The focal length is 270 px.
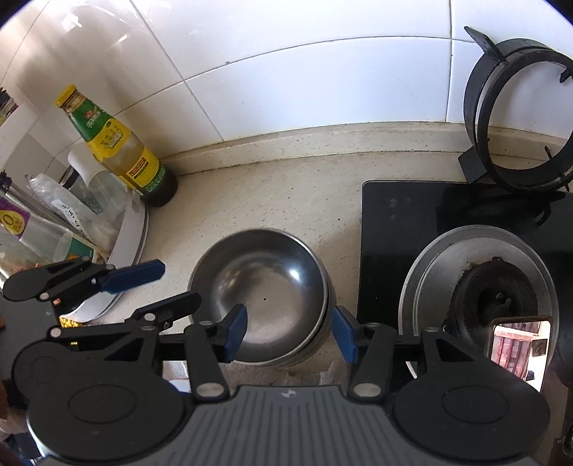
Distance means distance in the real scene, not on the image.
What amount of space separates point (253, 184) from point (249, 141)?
0.064m

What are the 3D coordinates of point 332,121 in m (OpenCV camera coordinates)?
(0.058, -0.170, 0.328)

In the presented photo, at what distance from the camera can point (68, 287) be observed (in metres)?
0.133

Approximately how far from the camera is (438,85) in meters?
0.237

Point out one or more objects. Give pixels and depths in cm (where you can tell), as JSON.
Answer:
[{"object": "sauce bottle", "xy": [118, 147], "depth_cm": 30.8}, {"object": "beige counter", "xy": [286, 200], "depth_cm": 35.2}, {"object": "tiled wall", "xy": [286, 72], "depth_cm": 26.5}, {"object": "black pot ring", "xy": [516, 121]}]

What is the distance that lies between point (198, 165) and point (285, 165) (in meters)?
0.156

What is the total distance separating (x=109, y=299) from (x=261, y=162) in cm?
32.7

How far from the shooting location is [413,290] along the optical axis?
244 millimetres

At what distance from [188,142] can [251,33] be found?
222 millimetres

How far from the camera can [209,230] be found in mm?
371

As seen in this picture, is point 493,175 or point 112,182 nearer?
point 493,175

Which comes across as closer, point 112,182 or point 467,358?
point 467,358

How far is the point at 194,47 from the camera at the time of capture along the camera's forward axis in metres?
0.235

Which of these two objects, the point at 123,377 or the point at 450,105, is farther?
the point at 450,105

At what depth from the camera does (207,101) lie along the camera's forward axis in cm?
31.5

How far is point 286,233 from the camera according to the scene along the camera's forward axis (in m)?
0.216

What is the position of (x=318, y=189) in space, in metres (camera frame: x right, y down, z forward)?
(0.039, -0.077, 0.344)

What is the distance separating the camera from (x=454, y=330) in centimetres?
20.6
